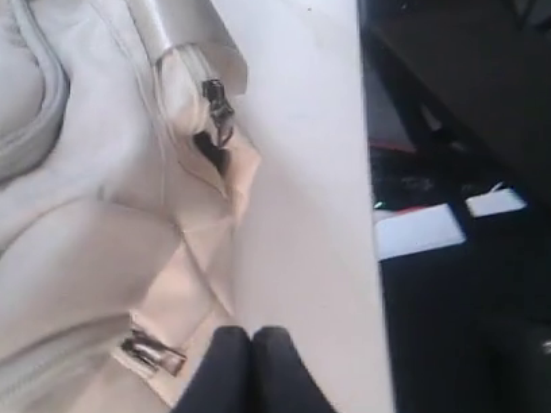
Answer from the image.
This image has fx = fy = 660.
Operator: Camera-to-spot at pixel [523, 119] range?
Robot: Depth: 46.5 centimetres.
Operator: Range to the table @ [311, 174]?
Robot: Estimated at 40.0 centimetres.
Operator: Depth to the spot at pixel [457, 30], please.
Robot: Somewhere near 46.7 centimetres.
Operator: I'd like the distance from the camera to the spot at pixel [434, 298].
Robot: Maybe 41.4 centimetres.
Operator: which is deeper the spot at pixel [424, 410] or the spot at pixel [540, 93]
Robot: The spot at pixel [540, 93], by depth.
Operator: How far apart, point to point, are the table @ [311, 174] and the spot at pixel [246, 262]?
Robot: 6.7 centimetres or so.
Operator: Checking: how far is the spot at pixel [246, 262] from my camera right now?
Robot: The spot at pixel [246, 262] sits about 37.9 centimetres away.
